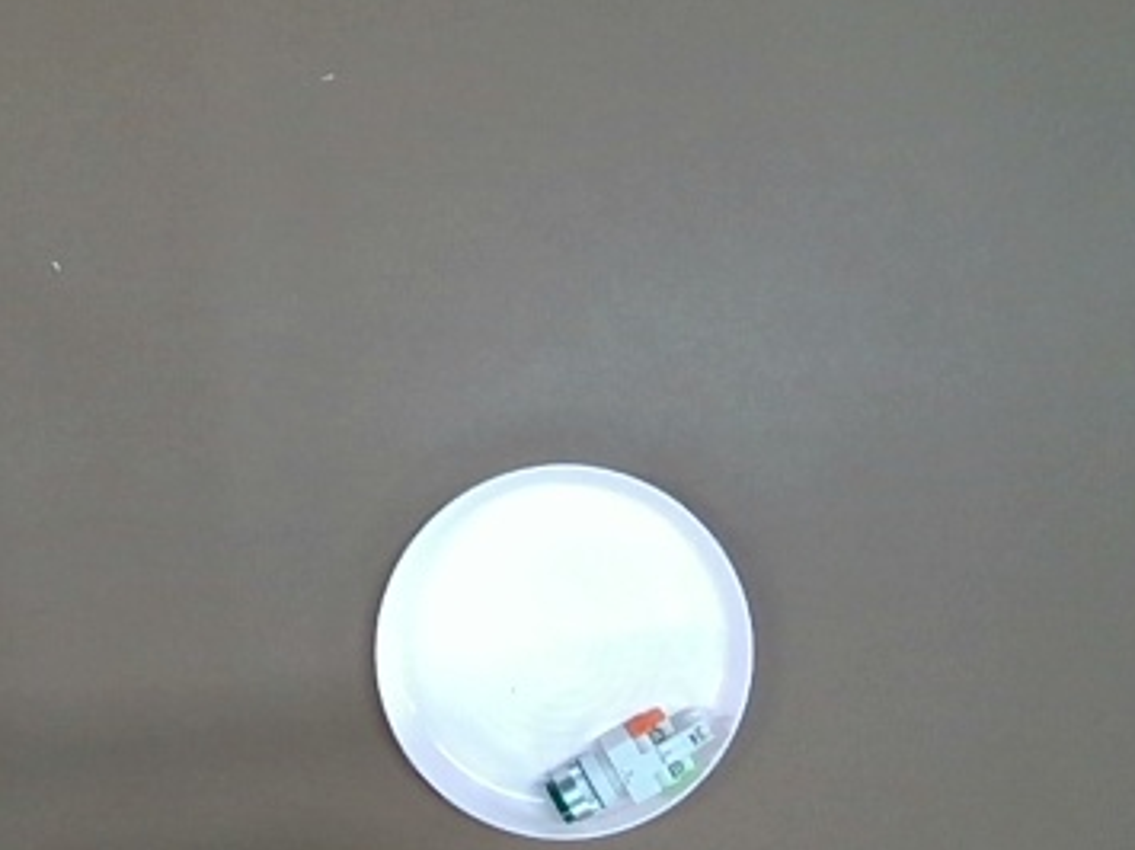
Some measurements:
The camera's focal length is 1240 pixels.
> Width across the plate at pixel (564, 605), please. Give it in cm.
18.4 centimetres.
